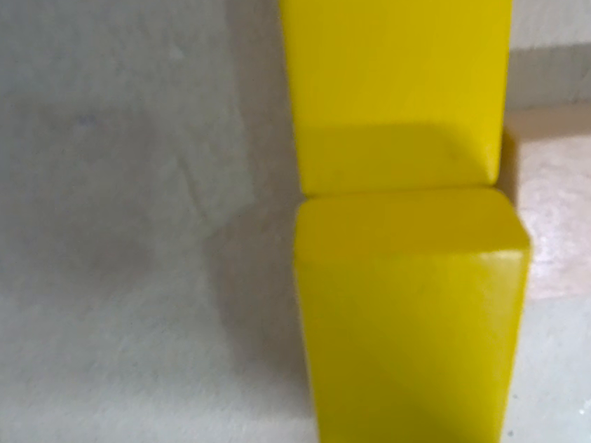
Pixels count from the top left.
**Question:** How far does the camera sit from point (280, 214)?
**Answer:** 8.9 cm

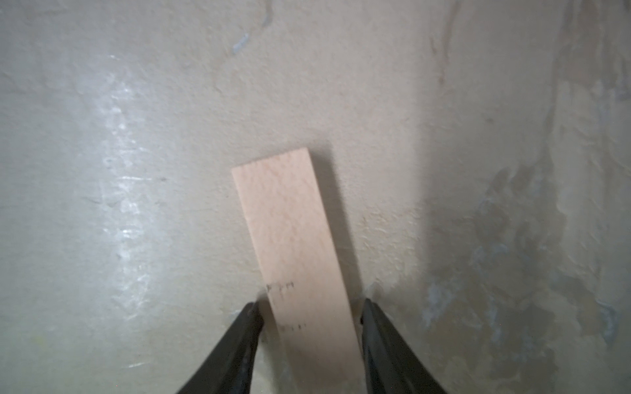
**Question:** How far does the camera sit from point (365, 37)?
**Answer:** 9.4 cm

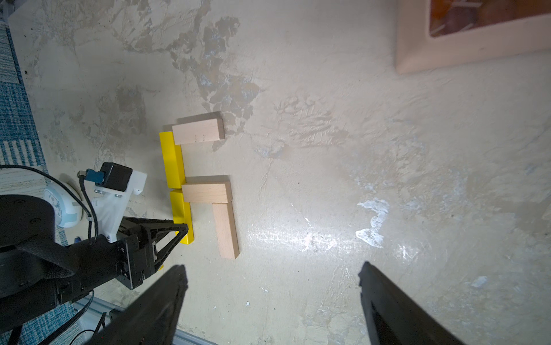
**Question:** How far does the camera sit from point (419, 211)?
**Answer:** 22.2 cm

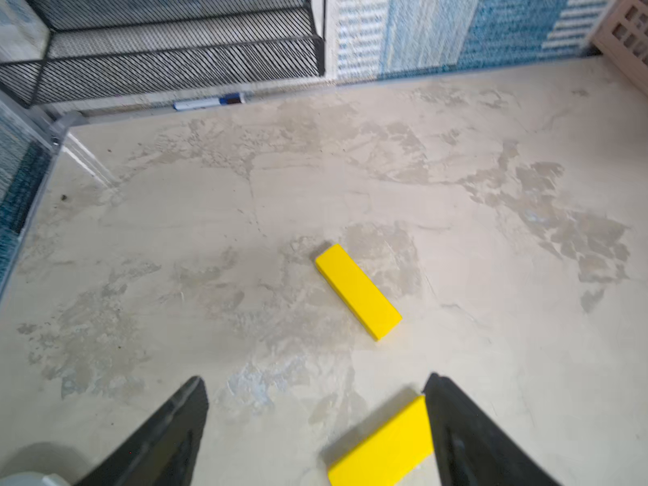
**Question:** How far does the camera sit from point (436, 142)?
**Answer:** 35.3 cm

